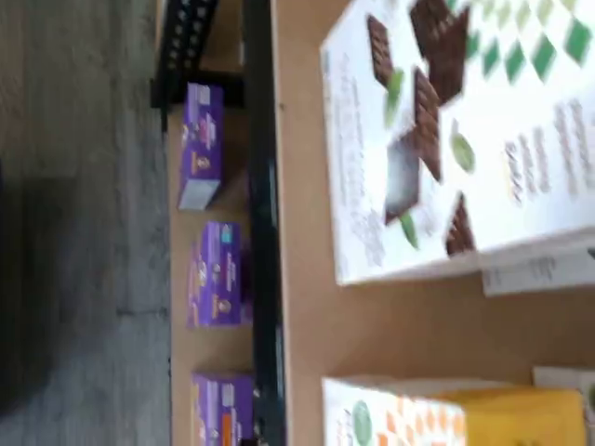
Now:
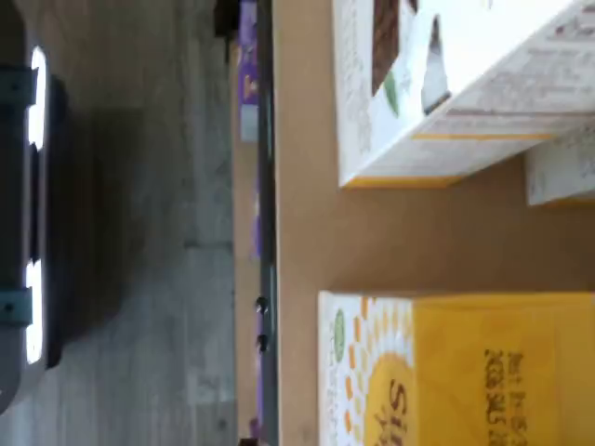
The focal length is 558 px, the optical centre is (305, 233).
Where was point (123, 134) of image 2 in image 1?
[55, 201]
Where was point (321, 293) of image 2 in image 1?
[324, 379]
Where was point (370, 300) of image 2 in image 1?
[406, 399]
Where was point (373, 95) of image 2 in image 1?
[386, 225]
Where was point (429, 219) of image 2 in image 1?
[409, 312]
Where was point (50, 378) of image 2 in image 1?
out of view
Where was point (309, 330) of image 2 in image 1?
[315, 414]
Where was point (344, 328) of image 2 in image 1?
[370, 418]
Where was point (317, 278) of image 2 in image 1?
[321, 366]
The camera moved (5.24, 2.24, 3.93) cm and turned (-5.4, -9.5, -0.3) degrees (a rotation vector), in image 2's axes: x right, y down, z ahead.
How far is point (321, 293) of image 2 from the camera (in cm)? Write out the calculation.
Match in image 1: (324, 379)
Lens distortion: small
Without the rotation = (324, 379) rotated by (5.4, 9.5, 0.3) degrees = (416, 326)
Disparity in x = 416 - 321 = 95 px
Pixels from centre = 416 - 305 = 111 px
Depth = (focal length × move right - pixels from centre × move ahead) / disparity = (558 × 5.24 - 111 × 3.93) / 95 = (2923.92 - 436.23) / 95 = 2487.69 / 95 = 26.2 cm
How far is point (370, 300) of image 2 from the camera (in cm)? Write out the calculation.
Match in image 1: (406, 399)
Lens distortion: small
Without the rotation = (406, 399) rotated by (5.4, 9.5, 0.3) degrees = (501, 350)
Disparity in x = 501 - 370 = 131 px
Pixels from centre = 501 - 305 = 196 px
Depth = (focal length × move right - pixels from centre × move ahead) / disparity = (558 × 5.24 - 196 × 3.93) / 131 = (2923.92 - 770.28) / 131 = 2153.64 / 131 = 16.4 cm
